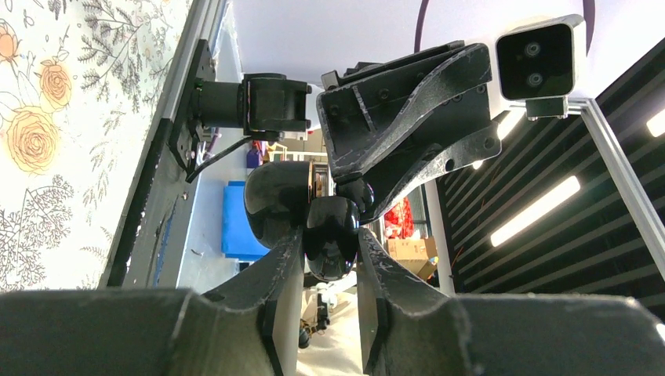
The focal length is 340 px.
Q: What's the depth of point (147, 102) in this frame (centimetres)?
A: about 34.2 centimetres
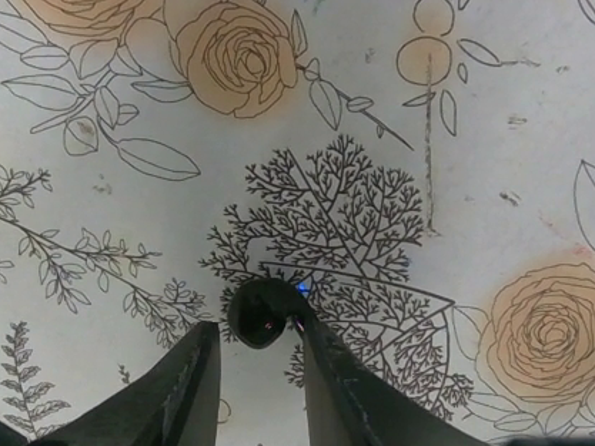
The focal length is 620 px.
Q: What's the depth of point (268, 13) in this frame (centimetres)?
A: about 14.3 centimetres
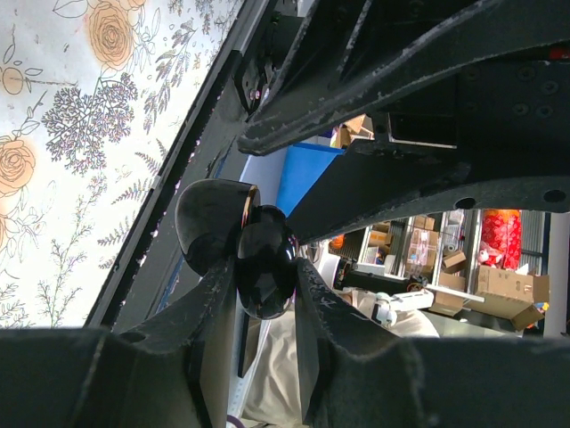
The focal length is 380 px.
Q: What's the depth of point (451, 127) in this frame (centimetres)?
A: about 18.4 centimetres
